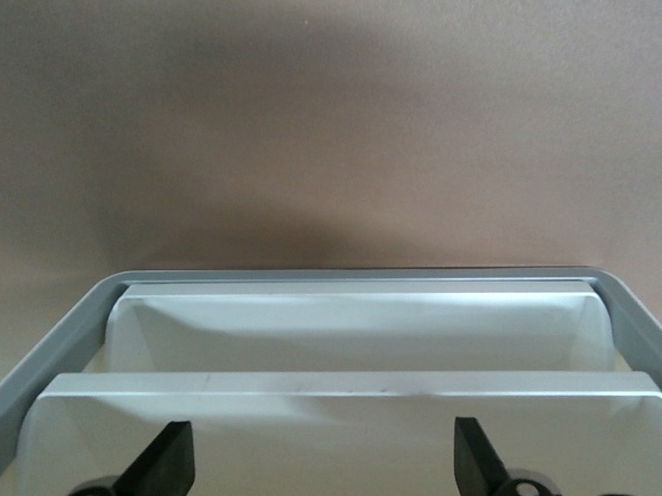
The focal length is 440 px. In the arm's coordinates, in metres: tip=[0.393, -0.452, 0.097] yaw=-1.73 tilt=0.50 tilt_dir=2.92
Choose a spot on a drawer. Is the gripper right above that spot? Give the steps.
Drawer: at (350, 423)
Where the gripper would land: (328, 402)
Gap right in the image ≈ 0.009 m
Gap up in the image ≈ -0.010 m
Image right, in the arm's axes = (cos(yaw), sin(yaw)) = (cos(-1.73), sin(-1.73)) = (-0.159, -0.987)
Image up, in the arm's axes = (-sin(yaw), cos(yaw)) = (0.987, -0.159)
Move = gap right × image right + gap up × image up = 0.009 × (-0.159, -0.987) + (-0.010) × (0.987, -0.159) = (-0.011, -0.007) m
New position = tip + move = (0.393, -0.452) + (-0.011, -0.007) = (0.382, -0.459) m
Length of the move = √((-0.011)² + (-0.007)²) = 0.013 m
Lined up (within 0.02 m)? 0.013 < 0.02, so yes
